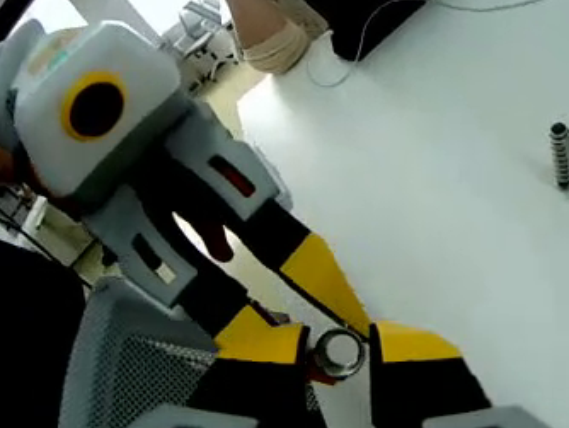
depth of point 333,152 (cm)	40
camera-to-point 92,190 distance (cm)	14
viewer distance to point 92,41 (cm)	10
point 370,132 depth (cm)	38
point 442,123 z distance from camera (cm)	32
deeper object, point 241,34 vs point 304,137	point 241,34
